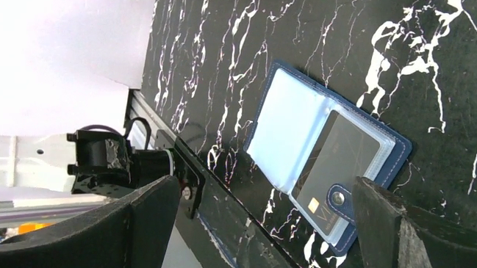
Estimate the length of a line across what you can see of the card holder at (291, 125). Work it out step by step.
Actual size ≈ 9.8 cm
Opposite edges: (286, 193), (347, 100)
Size in the image = √((347 - 286)² + (193 - 100)²) = 111 px
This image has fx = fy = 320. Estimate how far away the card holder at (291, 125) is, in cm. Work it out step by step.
Distance = focal length · actual size / size in the image = 320 · 9.8 / 111 = 28.3 cm
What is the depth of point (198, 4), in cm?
48.2
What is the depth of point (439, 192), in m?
0.194
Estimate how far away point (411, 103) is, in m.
0.211
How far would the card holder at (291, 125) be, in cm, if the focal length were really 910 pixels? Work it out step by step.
Distance = focal length · actual size / size in the image = 910 · 9.8 / 111 = 80.3 cm
